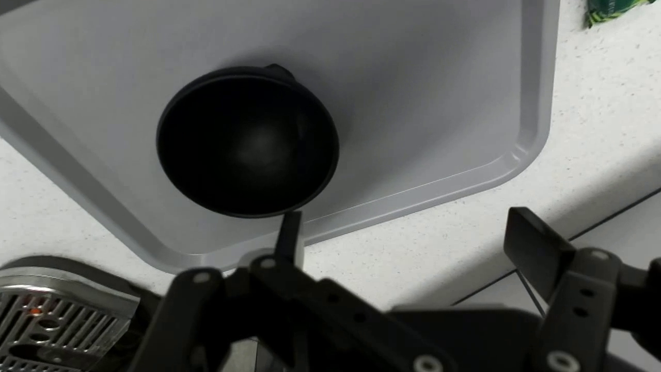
Less than 100 cm between the lens and the slotted metal grate near (84, 330)? (Y/N)
Answer:
Y
How far is it from the spot at (559, 112) over to the black bowl near (248, 144)?
Answer:
29 cm
Quick one: depth of the gray tray near (428, 97)?
Answer:
32 cm
Which object lies further away from the lens, the white counter near (593, 113) or the spot at (592, 343)?
Answer:
The white counter near (593, 113)
Distance of the black bowl near (248, 144) from the lens?
Answer:
28 cm
What is the depth value of the spot at (332, 319)?
Answer:
8 cm
